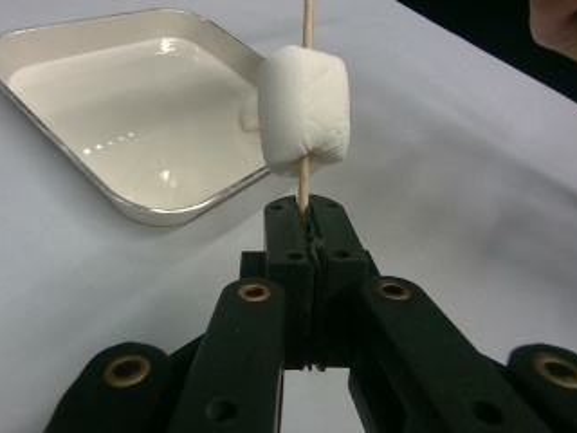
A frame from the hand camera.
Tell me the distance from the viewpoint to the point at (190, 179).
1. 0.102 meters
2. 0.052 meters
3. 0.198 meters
3
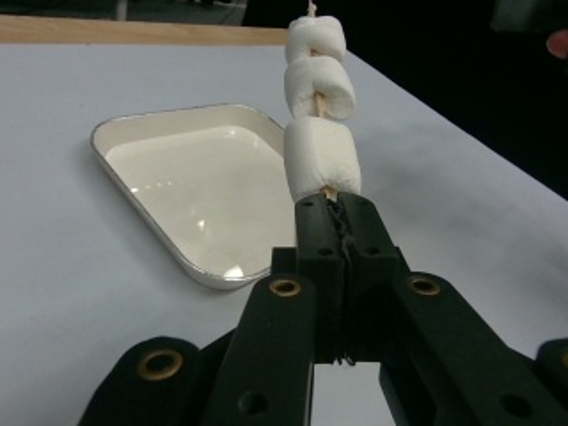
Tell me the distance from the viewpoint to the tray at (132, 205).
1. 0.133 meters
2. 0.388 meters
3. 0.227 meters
3
